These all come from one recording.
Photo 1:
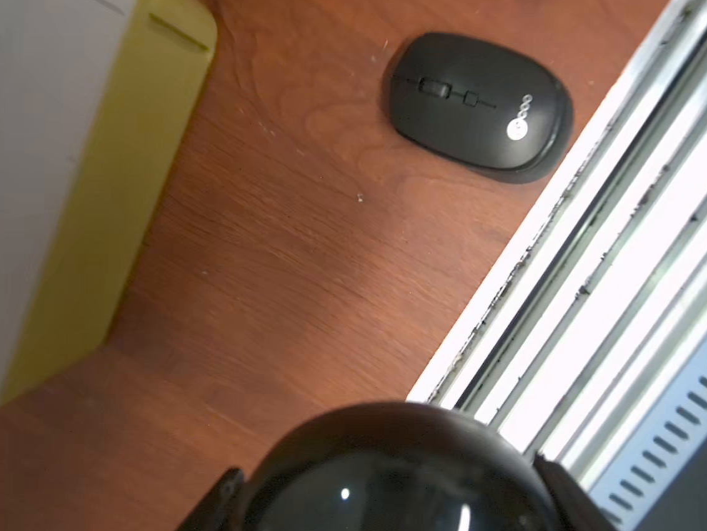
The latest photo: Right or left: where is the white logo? Right.
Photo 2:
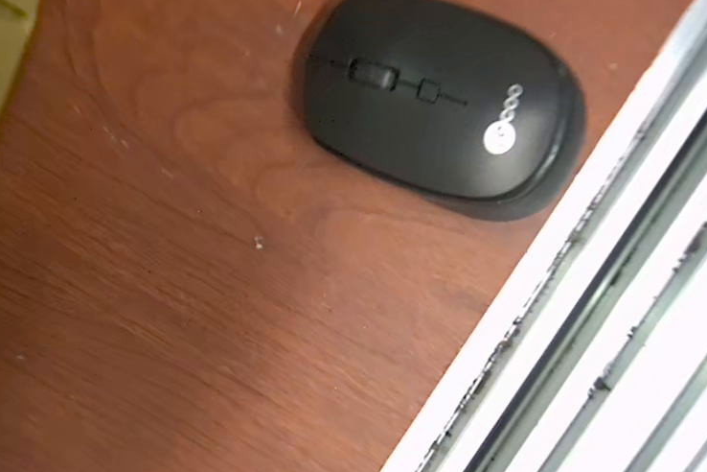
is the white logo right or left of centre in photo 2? Right.
